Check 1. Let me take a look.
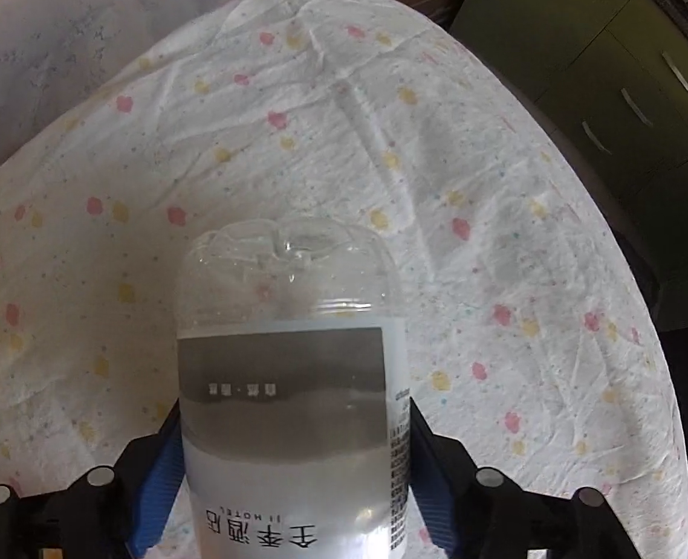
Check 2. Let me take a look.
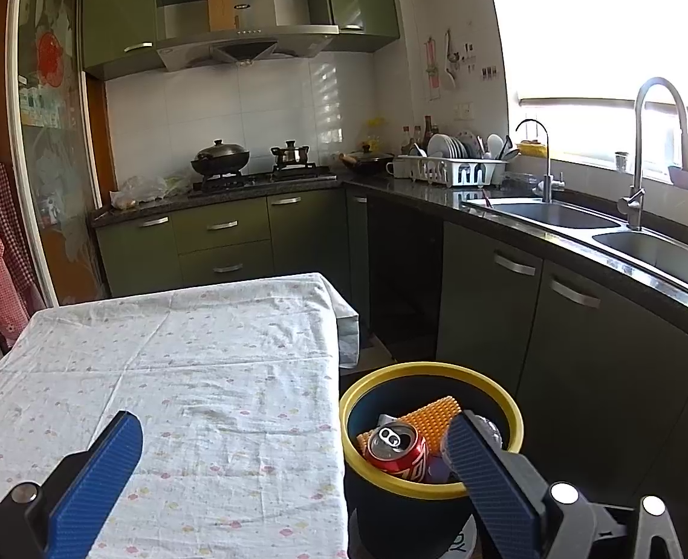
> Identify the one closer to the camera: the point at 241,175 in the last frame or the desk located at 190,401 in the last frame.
desk located at 190,401 in the last frame
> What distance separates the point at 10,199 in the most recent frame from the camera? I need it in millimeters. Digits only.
891
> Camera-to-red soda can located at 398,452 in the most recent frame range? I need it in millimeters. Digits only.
346
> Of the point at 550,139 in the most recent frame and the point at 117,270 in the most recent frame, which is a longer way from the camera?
point at 117,270 in the most recent frame
